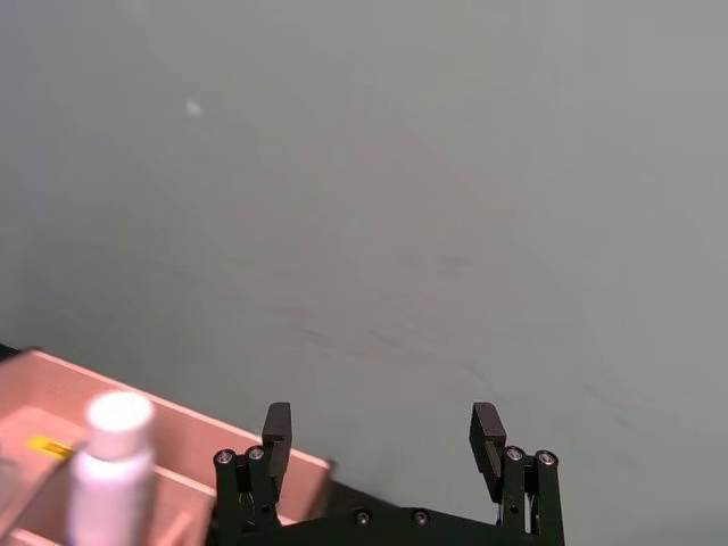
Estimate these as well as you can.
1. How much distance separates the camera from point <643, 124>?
0.379 meters.
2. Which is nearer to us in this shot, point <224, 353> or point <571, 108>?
Point <571, 108>.
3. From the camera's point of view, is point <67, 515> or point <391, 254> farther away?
Point <391, 254>.
